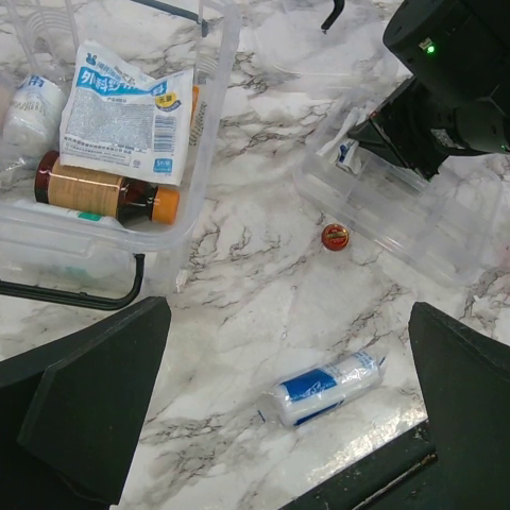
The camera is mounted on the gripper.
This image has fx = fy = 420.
If grasping right here misses the white printed packet at pixel x=125, y=119, was the gripper too far to the left or right in the camera view?
right
If the arm adds an item to the right end of the row formed by the brown bottle at pixel x=85, y=190 and the small orange cap at pixel x=166, y=204, which one does it go next to, the brown bottle at pixel x=85, y=190 or the small orange cap at pixel x=166, y=204?
the small orange cap
If the small orange cap at pixel x=166, y=204 and the brown bottle at pixel x=85, y=190 exchange spots in this image, where does the small orange cap at pixel x=166, y=204 sit relative to the brown bottle at pixel x=85, y=190, right or left?
left
Sweeping a ruler's edge top-to-bottom across the picture, which object does it meet first, the small orange cap at pixel x=166, y=204 or the white printed packet at pixel x=125, y=119?
the white printed packet
Would the test x > width / 2 evaluate to true for the white printed packet at pixel x=125, y=119?
no
